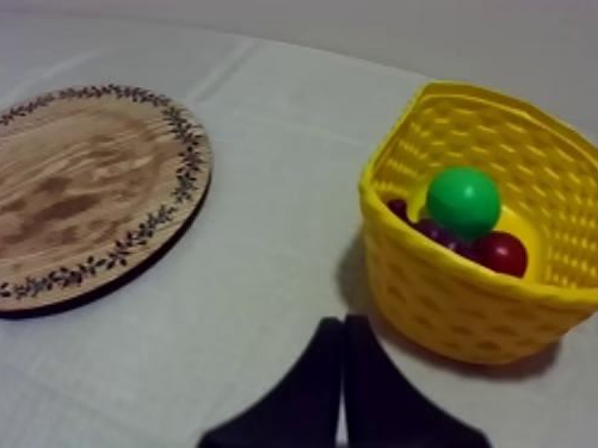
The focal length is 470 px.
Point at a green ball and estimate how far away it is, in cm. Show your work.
Pixel: (463, 199)
Opposite edges: (432, 182), (497, 220)
Size in pixels = sqrt((497 - 432)^2 + (220 - 182)^2) = 75 px
Physical size ≈ 6.2 cm
Distance from the camera = focal length * physical size / size in pixels = 470 * 6.2 / 75 = 38.9 cm
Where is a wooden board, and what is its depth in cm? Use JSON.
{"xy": [79, 194], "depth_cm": 34.5}
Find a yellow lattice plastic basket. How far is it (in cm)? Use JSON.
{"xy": [484, 316], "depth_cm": 25.6}
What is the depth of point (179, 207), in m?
0.345
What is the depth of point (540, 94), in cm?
60.5
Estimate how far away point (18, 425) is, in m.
0.206
